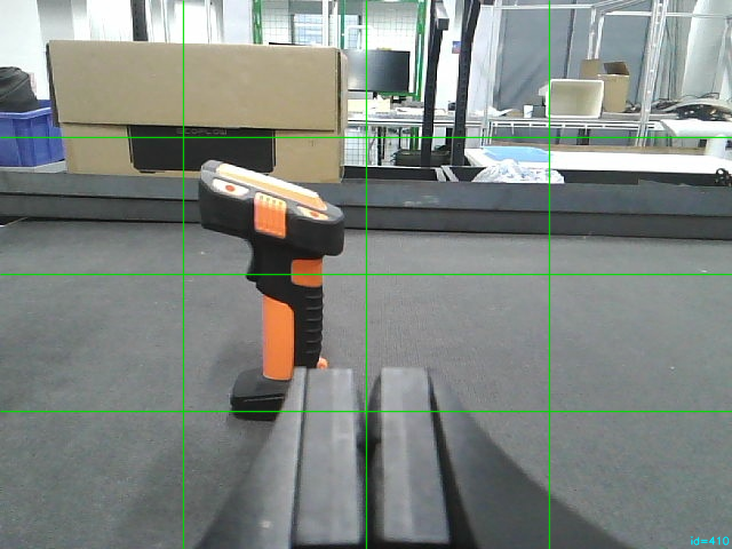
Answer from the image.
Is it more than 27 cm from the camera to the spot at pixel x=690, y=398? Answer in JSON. {"value": true}
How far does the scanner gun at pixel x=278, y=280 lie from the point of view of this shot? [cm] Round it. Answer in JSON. {"value_cm": 41}
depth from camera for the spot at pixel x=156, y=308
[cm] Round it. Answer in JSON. {"value_cm": 63}
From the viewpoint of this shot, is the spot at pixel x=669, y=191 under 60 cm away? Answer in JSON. {"value": false}
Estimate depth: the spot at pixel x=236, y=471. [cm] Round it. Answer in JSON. {"value_cm": 37}
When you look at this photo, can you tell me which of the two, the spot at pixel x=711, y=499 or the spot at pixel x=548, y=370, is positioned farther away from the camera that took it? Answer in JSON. {"value": "spot at pixel x=548, y=370"}
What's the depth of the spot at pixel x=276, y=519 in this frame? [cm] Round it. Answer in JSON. {"value_cm": 7}
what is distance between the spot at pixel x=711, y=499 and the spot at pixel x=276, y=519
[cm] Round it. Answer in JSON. {"value_cm": 37}
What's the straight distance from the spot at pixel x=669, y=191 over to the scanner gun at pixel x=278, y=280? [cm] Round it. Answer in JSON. {"value_cm": 79}
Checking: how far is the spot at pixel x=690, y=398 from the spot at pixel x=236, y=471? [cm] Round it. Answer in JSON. {"value_cm": 36}
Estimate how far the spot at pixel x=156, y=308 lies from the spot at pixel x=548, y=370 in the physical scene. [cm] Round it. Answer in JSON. {"value_cm": 42}
